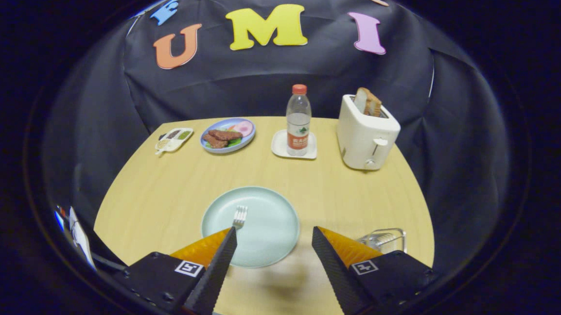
From the camera's viewpoint, is the surface at (189, 143) closer in than the plate at (271, 247)? Reply YES or NO.
NO
Quick one: depth of the surface at (254, 239)? A rough figure will do.
Approx. 266mm
depth of the surface at (289, 176)
A rough figure will do.
Approx. 401mm
which is deeper the surface at (305, 150) or the surface at (152, 103)
The surface at (152, 103)
Estimate, in the real 3D scene, the distance from the plate at (271, 247) to the surface at (289, 176). A rough figure will do.
Approx. 207mm
